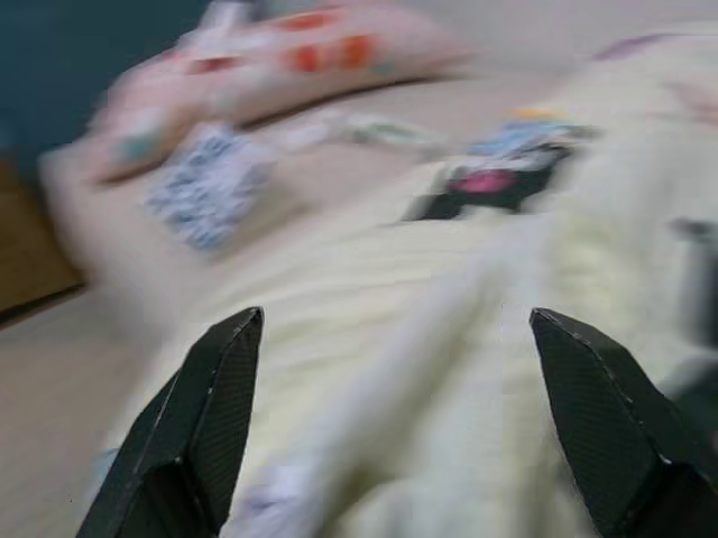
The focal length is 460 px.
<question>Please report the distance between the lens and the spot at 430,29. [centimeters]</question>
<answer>78.1 cm</answer>
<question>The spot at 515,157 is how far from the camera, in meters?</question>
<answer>0.408 m</answer>
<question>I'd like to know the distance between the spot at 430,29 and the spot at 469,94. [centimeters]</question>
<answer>14.9 cm</answer>
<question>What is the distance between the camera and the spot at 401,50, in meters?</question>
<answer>0.774 m</answer>
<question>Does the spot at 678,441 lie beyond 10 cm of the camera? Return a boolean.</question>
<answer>false</answer>
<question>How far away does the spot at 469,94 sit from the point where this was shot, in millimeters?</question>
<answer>734 mm</answer>
